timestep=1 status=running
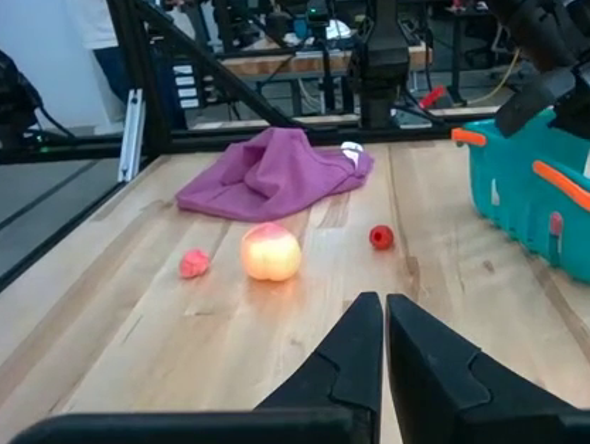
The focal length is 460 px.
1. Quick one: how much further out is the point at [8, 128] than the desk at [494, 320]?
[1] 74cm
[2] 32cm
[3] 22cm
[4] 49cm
4
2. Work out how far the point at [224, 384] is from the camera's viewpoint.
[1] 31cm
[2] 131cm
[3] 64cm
1
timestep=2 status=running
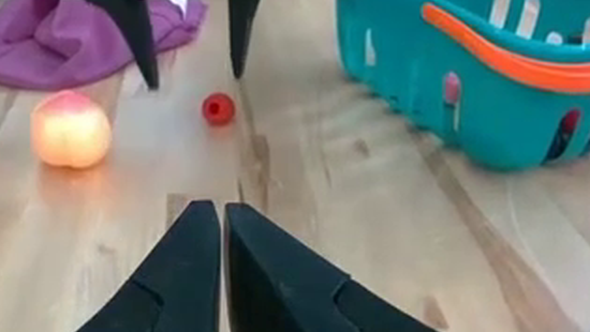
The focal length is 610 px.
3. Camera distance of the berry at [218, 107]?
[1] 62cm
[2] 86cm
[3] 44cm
3
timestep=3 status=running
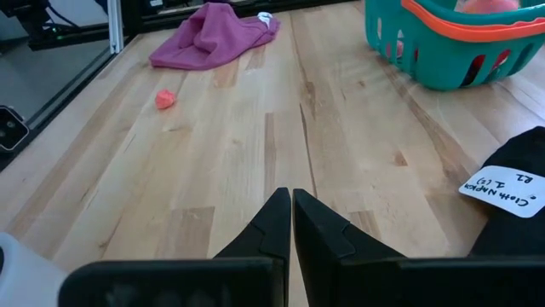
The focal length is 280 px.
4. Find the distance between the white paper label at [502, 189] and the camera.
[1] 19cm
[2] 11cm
1
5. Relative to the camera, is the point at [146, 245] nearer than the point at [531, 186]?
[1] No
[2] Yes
1
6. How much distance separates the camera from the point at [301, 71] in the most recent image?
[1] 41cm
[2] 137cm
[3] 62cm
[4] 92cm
1
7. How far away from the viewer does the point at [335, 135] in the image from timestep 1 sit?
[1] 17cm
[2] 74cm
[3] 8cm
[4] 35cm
2
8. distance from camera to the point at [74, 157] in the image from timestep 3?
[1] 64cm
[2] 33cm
2
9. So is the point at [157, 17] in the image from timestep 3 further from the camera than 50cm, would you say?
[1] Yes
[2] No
1
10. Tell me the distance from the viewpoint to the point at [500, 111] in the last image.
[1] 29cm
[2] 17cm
1
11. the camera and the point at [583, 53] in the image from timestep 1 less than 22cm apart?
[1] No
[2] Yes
1
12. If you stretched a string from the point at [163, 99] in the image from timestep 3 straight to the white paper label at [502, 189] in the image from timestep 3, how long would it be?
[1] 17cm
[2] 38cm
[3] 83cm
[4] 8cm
2
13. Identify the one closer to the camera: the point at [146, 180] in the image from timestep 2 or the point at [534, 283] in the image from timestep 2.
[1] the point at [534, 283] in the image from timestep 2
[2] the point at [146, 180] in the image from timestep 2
1
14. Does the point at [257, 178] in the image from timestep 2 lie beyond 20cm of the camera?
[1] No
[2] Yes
2
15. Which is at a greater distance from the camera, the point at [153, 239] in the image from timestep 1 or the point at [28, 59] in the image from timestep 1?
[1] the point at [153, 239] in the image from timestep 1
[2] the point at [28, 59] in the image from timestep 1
2
